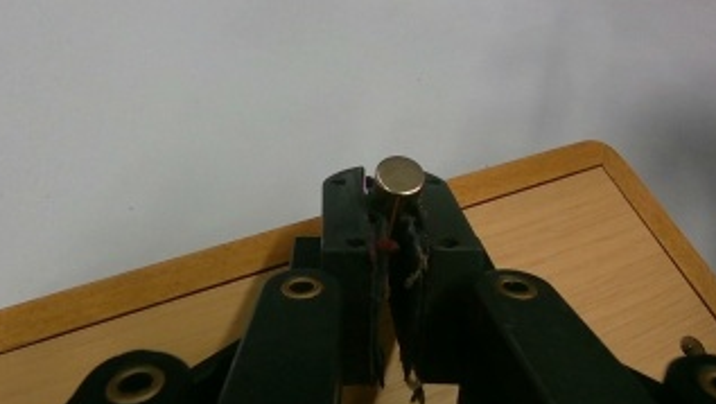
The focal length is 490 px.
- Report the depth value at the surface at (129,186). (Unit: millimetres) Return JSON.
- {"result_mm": 157}
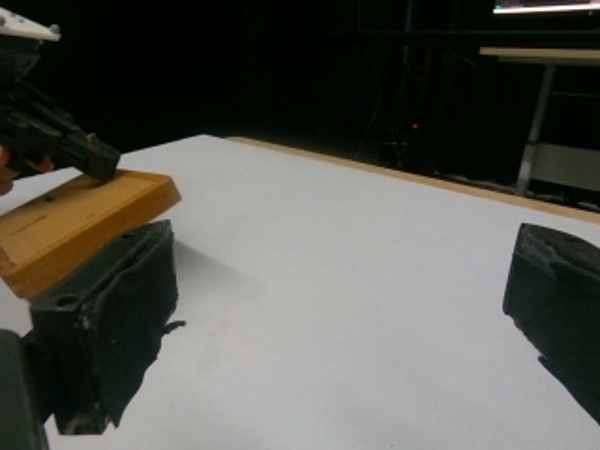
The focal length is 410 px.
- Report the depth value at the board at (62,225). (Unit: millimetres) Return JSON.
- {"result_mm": 280}
